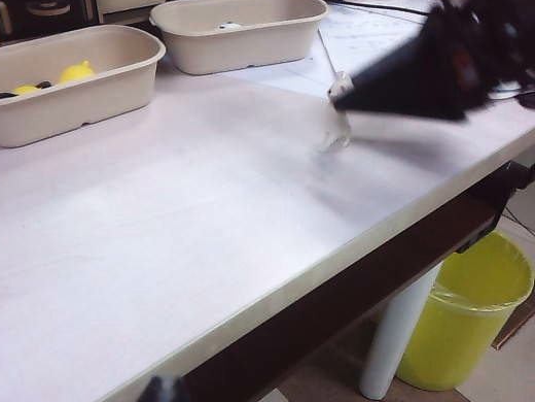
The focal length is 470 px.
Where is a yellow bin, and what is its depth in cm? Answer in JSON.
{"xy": [468, 306], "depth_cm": 83.1}
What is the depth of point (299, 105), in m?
0.432
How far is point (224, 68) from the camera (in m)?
0.491
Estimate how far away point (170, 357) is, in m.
0.233
